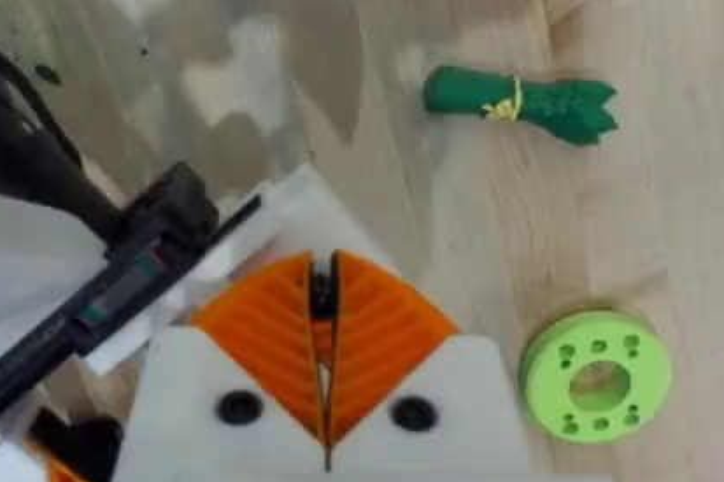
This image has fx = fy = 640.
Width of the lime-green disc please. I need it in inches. 3.4 inches or so.
